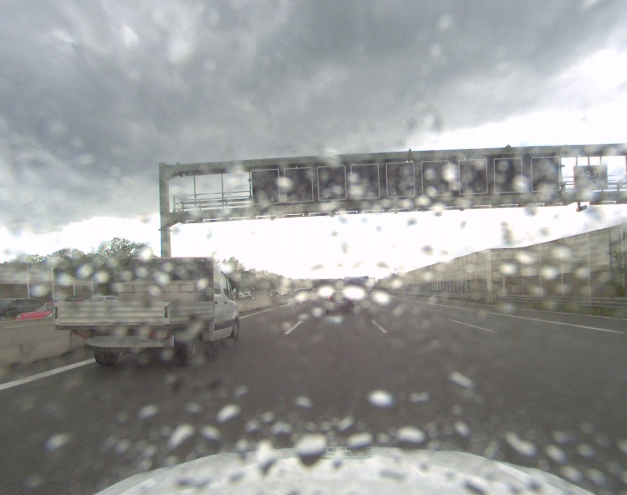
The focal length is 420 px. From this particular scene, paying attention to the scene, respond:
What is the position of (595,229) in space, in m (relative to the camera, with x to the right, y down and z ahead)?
(21.25, -1.32, 31.20)

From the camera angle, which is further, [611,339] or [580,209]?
[580,209]

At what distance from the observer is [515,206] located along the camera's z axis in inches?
926

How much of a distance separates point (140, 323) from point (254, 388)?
6.48 feet

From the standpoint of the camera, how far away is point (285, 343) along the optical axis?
38.5ft

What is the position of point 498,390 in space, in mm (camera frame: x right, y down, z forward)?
(2727, 2074, 5940)

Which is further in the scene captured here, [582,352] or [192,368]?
[582,352]

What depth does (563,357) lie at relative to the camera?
851 centimetres

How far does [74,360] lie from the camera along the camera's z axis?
5.99 metres

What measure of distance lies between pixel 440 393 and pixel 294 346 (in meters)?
5.79

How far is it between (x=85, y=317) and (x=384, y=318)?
16793 millimetres

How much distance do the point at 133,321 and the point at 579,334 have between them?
41.5 ft

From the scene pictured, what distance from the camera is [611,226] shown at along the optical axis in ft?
96.7

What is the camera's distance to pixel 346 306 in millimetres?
23238

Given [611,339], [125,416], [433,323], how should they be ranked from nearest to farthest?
[125,416]
[611,339]
[433,323]

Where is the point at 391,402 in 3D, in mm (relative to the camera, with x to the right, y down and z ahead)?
(1035, 2020, 5381)

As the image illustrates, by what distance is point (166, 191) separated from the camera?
2317cm

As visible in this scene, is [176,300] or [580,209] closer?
[176,300]

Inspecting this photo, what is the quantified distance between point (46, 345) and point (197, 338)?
3006mm

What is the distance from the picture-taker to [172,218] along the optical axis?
22959 mm

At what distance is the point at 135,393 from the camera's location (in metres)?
6.38

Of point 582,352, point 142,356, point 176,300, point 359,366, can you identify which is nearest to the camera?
point 142,356

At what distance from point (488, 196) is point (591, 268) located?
16159 mm
